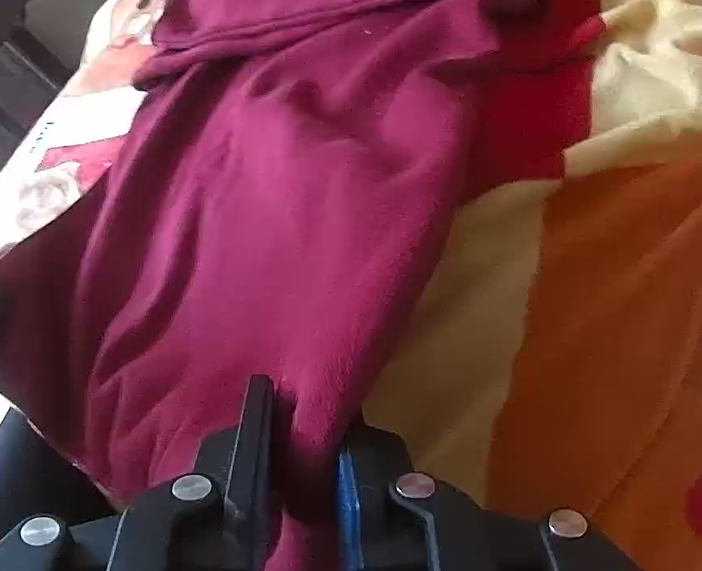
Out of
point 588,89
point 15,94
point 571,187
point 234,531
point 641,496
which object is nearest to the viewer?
point 234,531

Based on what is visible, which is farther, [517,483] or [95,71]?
[95,71]

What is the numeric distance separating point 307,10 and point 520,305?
0.268m

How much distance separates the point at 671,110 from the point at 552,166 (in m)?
0.074

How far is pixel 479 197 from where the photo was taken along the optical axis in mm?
187

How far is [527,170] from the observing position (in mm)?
191

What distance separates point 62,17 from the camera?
1.779 meters

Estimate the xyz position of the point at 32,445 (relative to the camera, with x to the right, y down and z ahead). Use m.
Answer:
(-0.258, 0.137, 0.331)

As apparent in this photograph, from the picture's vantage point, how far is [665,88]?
18.8 cm

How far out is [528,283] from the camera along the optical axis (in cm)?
16.7

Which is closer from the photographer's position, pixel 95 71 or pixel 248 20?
pixel 248 20

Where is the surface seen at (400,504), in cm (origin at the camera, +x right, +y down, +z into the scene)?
(0.9, 3.5, 7.4)

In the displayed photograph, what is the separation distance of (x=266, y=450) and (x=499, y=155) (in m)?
0.166

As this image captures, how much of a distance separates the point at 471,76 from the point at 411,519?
21.9 centimetres

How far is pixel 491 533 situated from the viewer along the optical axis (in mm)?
71

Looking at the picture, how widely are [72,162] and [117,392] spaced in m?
0.339

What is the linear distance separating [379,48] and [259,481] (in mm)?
244

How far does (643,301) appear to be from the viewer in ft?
0.502

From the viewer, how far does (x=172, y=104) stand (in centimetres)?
32.8

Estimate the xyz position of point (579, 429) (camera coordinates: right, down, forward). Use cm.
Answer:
(7.5, 4.7, 14.4)

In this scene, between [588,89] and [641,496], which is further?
[588,89]

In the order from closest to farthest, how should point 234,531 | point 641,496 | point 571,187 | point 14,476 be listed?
1. point 234,531
2. point 641,496
3. point 571,187
4. point 14,476

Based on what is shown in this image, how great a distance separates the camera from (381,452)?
8.9 centimetres
